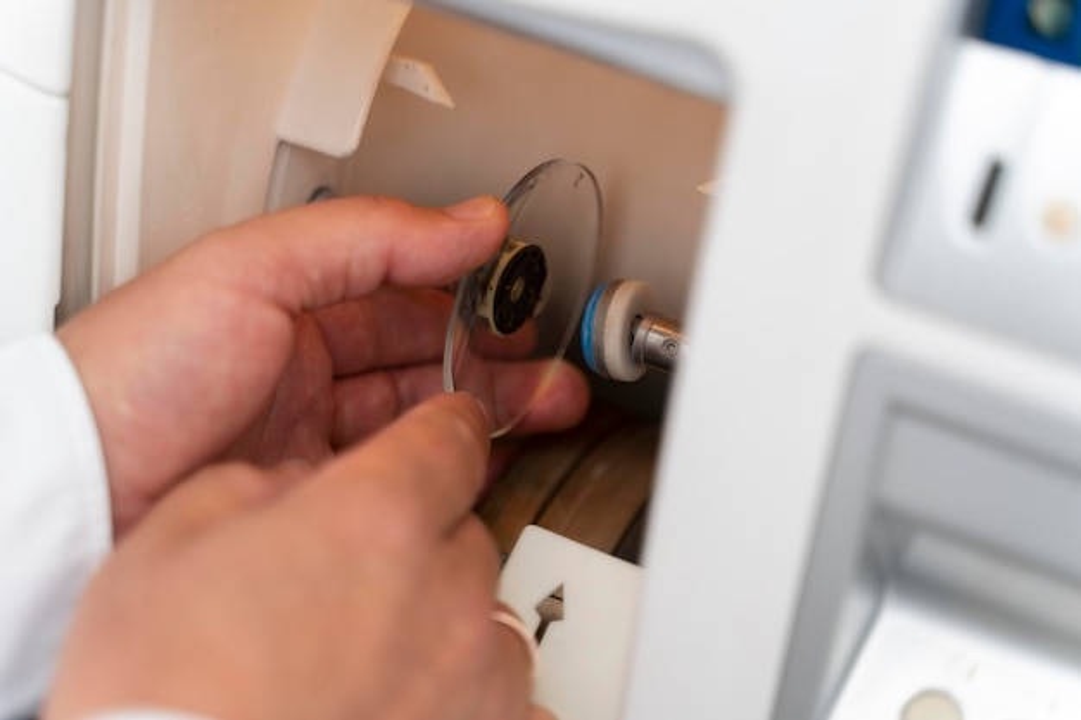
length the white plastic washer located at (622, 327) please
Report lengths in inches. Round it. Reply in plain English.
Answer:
I'd put the white plastic washer located at (622, 327) at 1 inch.
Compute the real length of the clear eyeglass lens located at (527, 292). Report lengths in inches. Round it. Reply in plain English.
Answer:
That's around 3 inches.
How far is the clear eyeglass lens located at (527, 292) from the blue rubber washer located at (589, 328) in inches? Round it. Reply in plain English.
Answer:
roughly 1 inch
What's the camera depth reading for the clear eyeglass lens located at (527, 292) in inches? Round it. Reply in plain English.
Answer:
17 inches.
